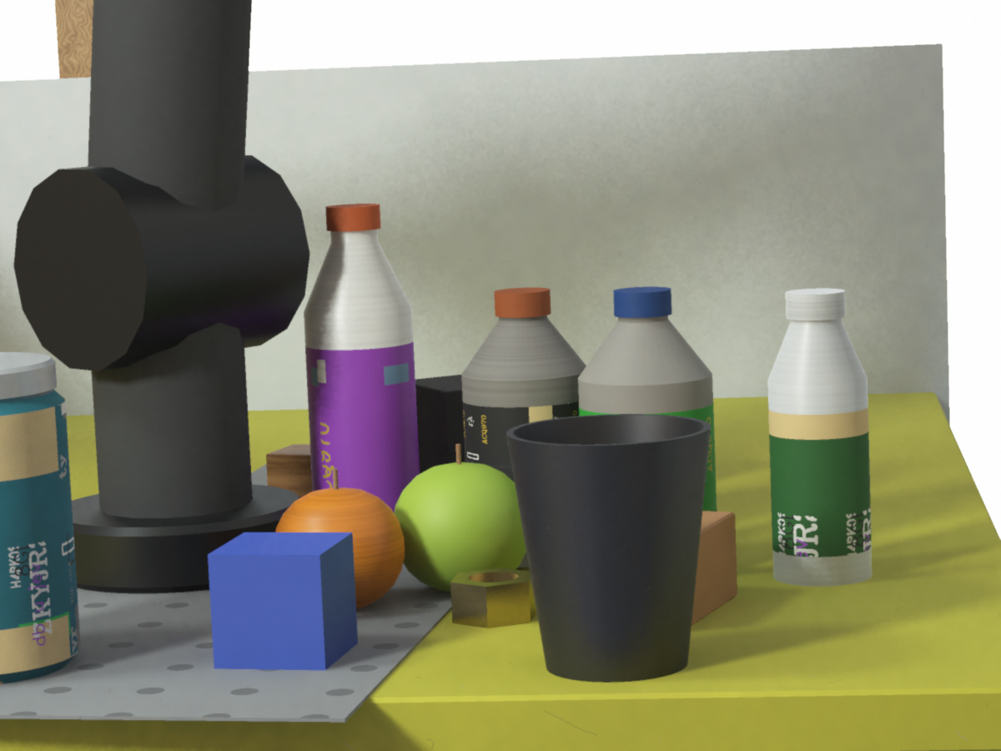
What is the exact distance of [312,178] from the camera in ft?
6.728

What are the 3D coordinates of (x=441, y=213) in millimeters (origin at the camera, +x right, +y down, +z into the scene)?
(-44, -123, 2045)

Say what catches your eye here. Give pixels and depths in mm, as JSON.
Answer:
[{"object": "block", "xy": [283, 601], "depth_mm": 1222}]

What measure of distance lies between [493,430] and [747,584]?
160 millimetres

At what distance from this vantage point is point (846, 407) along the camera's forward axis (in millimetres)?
1354

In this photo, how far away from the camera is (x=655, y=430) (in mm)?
1238

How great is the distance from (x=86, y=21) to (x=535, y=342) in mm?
1987

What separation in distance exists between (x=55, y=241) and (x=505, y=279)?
0.673m

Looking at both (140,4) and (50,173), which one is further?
(50,173)

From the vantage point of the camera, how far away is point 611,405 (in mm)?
1379

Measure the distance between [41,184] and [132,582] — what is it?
21.4 centimetres

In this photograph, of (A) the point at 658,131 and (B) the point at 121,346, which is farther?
(A) the point at 658,131

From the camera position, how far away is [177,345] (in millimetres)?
1416

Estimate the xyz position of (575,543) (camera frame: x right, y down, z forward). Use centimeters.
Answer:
(3.2, 7.3, 117.3)

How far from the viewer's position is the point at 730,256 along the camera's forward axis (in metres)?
2.028

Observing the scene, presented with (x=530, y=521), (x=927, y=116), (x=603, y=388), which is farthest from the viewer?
(x=927, y=116)

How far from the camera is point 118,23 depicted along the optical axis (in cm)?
138.8

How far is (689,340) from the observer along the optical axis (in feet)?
6.692
